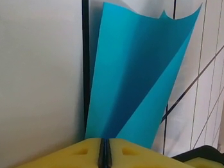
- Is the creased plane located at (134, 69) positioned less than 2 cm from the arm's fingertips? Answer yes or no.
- No
